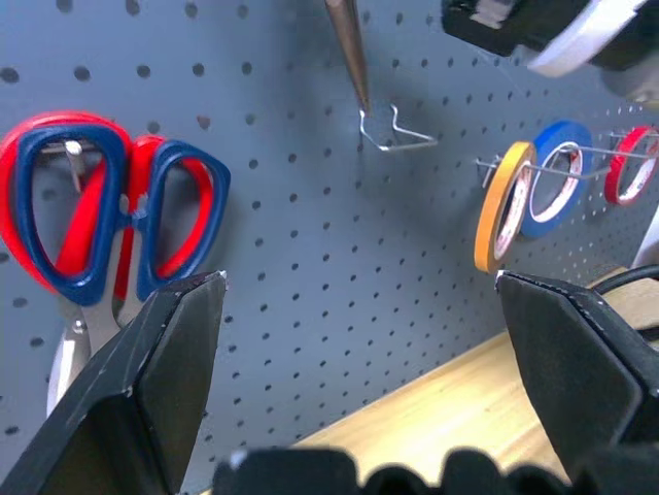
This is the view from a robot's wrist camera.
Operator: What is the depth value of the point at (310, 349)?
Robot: 32.0cm
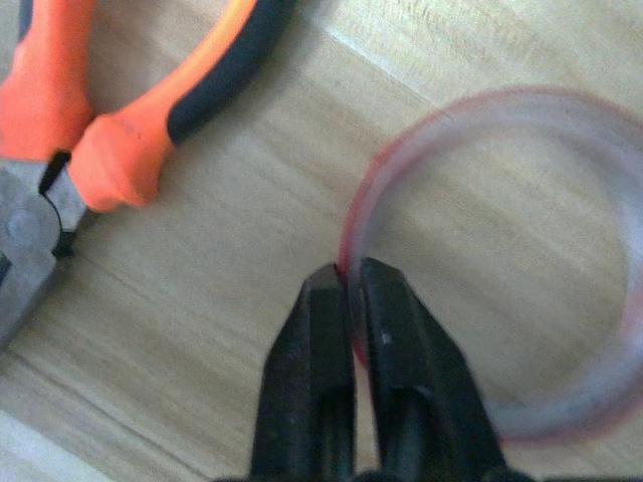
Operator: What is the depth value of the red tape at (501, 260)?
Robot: 11.0cm
